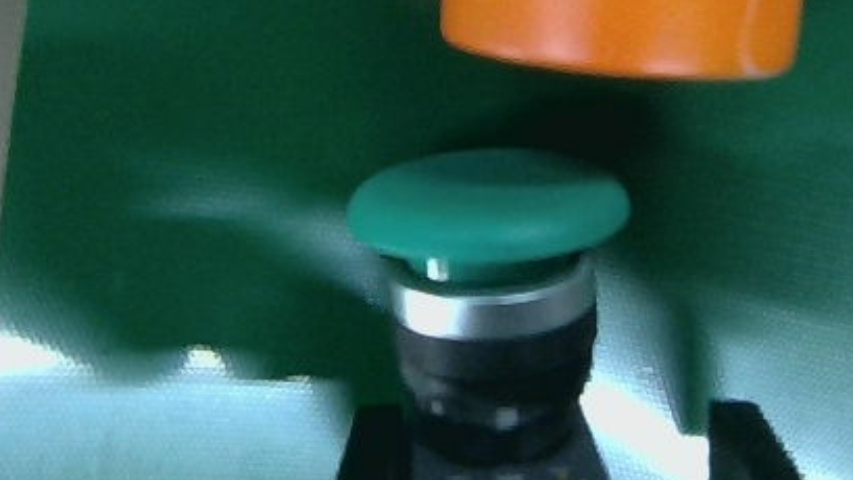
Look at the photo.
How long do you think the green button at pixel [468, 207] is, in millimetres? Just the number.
36
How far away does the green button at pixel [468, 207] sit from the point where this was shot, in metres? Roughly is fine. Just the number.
0.12
